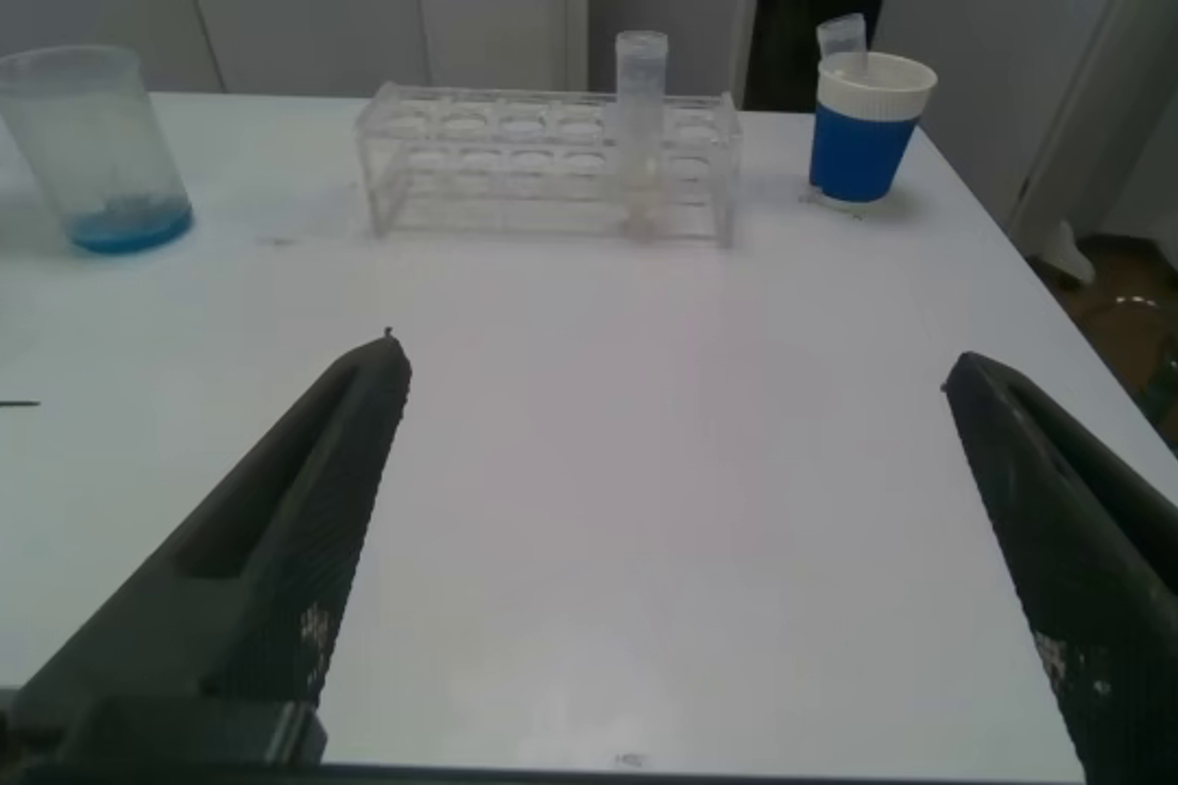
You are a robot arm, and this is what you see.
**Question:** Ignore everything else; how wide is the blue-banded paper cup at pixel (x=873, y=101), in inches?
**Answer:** 2.5 in

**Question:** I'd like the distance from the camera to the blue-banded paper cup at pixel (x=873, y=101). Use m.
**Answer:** 0.456 m

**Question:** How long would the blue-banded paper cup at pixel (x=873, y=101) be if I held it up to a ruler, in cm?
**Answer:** 10.4 cm

